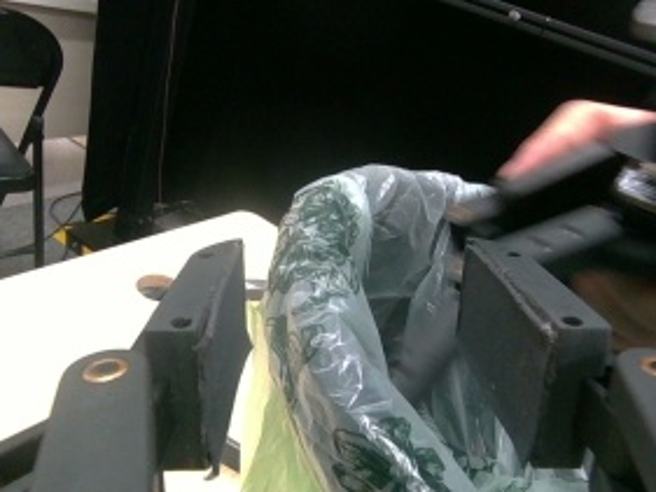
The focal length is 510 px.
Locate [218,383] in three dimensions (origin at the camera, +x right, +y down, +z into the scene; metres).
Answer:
(-0.018, 0.022, 0.082)

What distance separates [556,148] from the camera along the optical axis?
0.170 meters

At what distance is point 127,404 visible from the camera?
60 mm

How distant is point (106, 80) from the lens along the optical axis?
50.96 inches

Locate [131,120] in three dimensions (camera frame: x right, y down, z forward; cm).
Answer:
(-56.3, -36.2, 142.0)

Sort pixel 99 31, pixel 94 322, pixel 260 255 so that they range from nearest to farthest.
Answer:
pixel 94 322 < pixel 260 255 < pixel 99 31

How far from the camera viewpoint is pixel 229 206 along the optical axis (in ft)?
5.091

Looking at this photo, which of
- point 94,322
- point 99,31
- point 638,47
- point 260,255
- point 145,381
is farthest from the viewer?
point 99,31

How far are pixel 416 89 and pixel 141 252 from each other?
0.843 meters

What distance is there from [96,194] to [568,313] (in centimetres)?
159.6

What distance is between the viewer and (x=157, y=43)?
52.17 inches

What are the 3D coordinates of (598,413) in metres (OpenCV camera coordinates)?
(0.037, 0.023, 0.070)

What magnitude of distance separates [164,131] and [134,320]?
43.89 inches

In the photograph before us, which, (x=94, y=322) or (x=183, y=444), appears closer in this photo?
(x=183, y=444)

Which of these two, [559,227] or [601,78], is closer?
[559,227]

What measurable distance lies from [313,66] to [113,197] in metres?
0.734

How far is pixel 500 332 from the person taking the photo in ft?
0.289

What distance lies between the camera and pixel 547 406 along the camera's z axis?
7.6cm

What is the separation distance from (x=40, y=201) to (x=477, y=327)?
4.221ft

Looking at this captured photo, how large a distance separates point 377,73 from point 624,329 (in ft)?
3.839

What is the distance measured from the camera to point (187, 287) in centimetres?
8.6

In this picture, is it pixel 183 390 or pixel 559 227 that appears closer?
pixel 183 390

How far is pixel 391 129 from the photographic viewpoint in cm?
125.3
